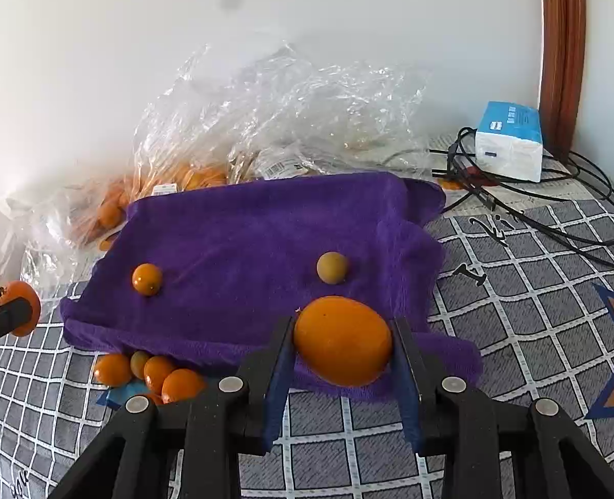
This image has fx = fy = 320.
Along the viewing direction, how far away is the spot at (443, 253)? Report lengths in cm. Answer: ~23.5 centimetres.
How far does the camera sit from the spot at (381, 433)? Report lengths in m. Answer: ~0.175 metres.
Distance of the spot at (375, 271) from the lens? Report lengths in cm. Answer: ~26.8 centimetres.
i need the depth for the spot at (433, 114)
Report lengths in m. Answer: ~0.435 metres.
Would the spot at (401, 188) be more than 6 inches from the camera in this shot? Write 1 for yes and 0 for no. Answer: 1
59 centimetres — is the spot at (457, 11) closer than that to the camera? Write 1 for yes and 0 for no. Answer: 1
